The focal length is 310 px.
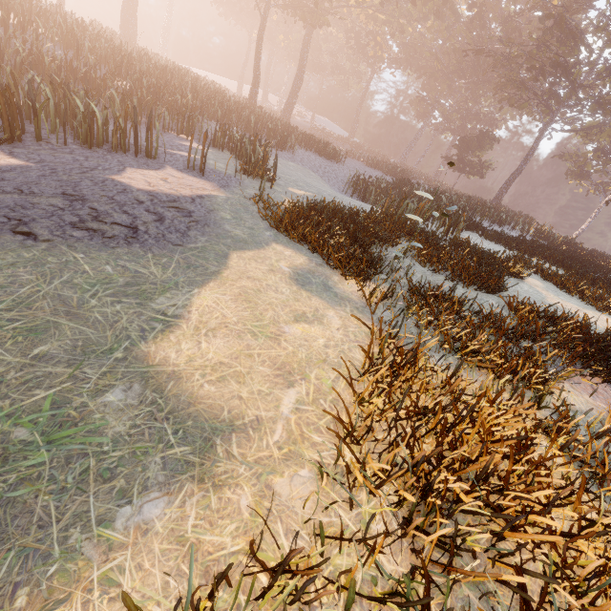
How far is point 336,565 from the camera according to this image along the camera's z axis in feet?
6.08

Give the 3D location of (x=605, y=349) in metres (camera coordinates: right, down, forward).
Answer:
(6.11, 0.90, 6.22)

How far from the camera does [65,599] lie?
141 centimetres

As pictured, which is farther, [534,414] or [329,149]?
[329,149]

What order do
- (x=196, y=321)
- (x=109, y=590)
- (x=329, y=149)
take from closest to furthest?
(x=109, y=590) → (x=196, y=321) → (x=329, y=149)

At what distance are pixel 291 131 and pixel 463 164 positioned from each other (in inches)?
994

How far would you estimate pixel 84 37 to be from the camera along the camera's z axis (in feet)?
50.7

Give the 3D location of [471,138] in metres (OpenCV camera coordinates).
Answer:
(20.48, -20.60, 37.78)

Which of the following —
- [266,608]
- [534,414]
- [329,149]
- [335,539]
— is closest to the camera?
[266,608]

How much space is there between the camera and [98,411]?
2.18 meters

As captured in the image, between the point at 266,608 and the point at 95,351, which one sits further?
the point at 95,351

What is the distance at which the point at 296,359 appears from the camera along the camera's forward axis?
11.0 ft

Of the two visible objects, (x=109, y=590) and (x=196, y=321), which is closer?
(x=109, y=590)

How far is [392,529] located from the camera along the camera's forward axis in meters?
2.14

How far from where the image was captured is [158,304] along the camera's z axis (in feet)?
11.1

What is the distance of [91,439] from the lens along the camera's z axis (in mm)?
2016

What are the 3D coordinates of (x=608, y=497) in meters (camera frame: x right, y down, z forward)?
(3.09, 1.96, 3.12)

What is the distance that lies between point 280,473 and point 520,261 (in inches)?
517

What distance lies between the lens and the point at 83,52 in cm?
1527

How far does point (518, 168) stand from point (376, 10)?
950 inches

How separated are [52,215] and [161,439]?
4003mm

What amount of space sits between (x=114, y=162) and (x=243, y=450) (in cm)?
782

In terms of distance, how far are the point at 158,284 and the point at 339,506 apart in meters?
3.05
